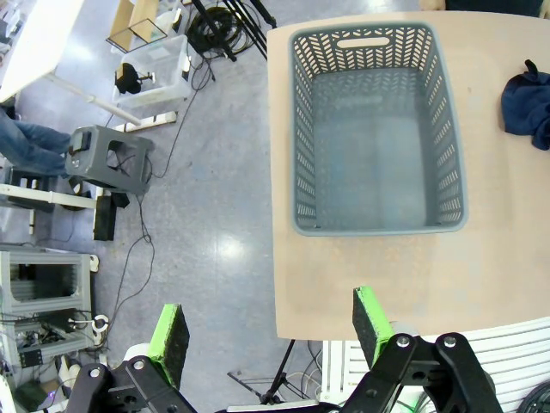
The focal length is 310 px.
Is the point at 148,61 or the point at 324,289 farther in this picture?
the point at 148,61

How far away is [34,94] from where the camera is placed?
2.563 meters

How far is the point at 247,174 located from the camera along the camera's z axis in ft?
4.979

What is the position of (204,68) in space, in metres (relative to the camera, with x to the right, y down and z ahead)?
(-0.414, -0.836, 1.691)

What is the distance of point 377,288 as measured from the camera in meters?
0.469

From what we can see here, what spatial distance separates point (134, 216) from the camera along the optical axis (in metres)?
1.737

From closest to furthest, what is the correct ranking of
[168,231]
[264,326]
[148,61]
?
[264,326] → [168,231] → [148,61]

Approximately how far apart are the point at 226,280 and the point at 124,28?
160.8cm

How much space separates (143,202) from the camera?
67.88 inches

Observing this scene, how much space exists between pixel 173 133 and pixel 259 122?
544mm

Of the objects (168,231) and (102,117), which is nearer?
(168,231)

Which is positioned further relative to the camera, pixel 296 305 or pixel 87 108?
pixel 87 108

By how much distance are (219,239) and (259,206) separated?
0.262 metres

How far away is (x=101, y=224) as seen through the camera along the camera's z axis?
1.758m

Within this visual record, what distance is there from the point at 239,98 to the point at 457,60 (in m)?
1.286

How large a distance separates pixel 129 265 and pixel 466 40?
1.883 m

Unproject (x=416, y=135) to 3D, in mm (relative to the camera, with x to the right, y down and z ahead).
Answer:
(235, -121, 466)

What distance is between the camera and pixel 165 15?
1708mm

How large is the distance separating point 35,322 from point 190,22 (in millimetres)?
2324

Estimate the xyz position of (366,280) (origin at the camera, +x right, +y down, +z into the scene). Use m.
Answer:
(0.149, 0.115, 0.476)

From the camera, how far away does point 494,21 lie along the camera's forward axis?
0.429 m

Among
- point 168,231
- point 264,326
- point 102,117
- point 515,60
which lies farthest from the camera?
point 102,117

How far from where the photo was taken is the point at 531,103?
0.380 meters
